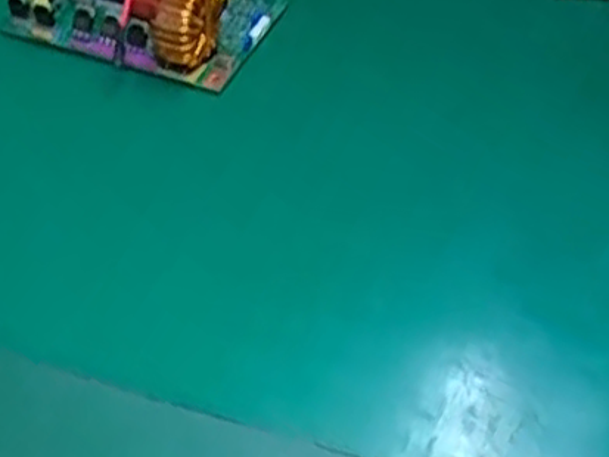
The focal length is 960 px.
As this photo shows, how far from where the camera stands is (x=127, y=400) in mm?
537

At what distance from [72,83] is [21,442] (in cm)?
29.3

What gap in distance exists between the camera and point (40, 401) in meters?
0.532

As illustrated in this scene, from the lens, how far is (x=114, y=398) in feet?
1.760

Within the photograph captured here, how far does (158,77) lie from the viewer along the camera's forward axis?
28.40 inches

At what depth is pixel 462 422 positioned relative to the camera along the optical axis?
20.89 inches

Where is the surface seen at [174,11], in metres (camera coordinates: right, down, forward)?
(-0.092, -0.154, 0.688)

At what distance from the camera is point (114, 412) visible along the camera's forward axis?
53.0 cm

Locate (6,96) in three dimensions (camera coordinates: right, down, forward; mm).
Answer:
(-219, -97, 714)

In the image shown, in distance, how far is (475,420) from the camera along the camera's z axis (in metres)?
0.531

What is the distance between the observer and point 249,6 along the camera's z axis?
0.775 m

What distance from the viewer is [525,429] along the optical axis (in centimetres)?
52.8

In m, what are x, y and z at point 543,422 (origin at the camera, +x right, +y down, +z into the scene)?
(0.134, 0.109, 0.534)
